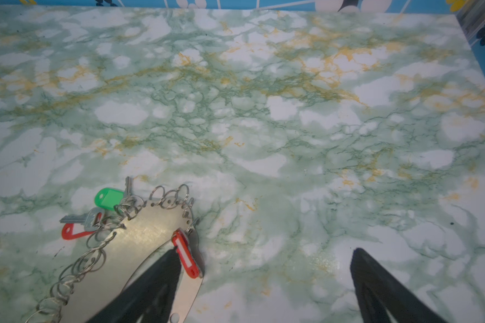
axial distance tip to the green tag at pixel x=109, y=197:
12.1 centimetres
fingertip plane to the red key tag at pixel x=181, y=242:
7.0 centimetres
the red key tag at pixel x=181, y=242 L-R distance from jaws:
left by 8.4 centimetres
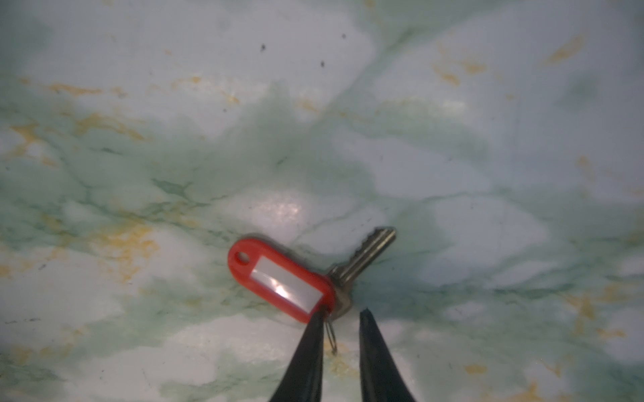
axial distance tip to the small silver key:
0.7 centimetres
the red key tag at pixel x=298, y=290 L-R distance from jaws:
left by 1.6 centimetres
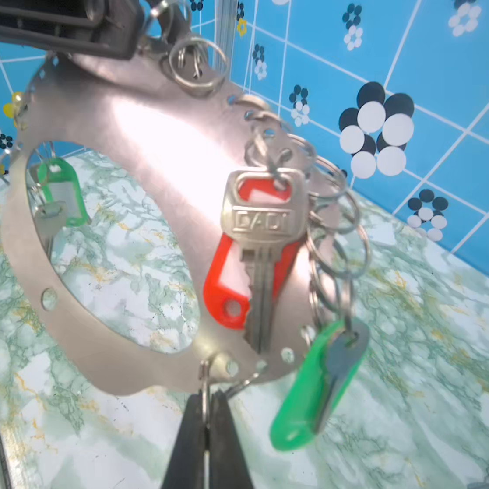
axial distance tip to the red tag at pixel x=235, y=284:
2.7 centimetres
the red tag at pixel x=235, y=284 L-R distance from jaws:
right by 1.3 centimetres
